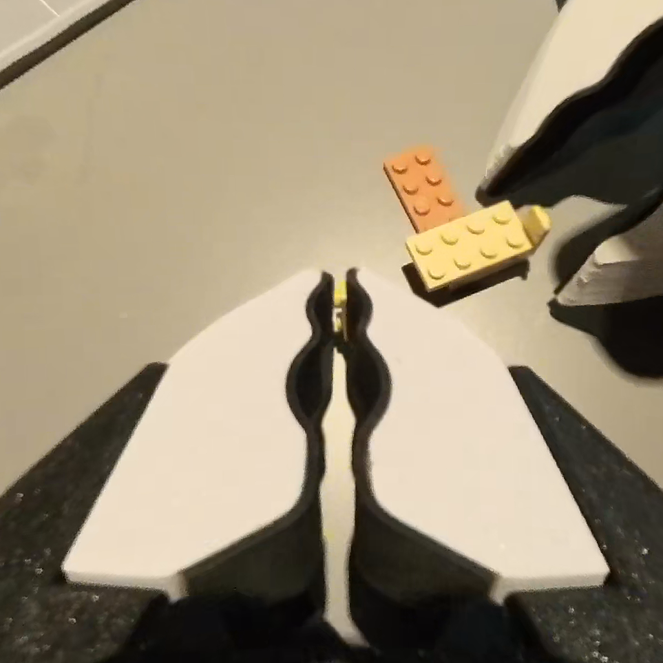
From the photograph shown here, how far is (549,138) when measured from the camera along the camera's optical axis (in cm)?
15.0

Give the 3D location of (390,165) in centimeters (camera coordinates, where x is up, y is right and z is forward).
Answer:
(5.3, 1.9, 17.3)

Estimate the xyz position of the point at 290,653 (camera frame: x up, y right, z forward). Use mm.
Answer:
(-77, -10, 136)

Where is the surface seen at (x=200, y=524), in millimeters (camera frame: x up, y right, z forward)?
(-24, -16, 69)

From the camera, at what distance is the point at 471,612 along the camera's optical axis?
59 mm

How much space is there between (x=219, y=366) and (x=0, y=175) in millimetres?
138

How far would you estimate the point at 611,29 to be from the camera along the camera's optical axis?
0.431ft

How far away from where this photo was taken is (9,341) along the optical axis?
0.540 feet

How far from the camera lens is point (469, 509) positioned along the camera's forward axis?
71 millimetres

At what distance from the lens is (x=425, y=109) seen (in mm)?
183

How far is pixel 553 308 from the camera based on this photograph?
0.523 ft

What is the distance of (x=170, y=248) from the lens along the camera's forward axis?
172 mm

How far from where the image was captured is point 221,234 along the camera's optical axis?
17.2 cm
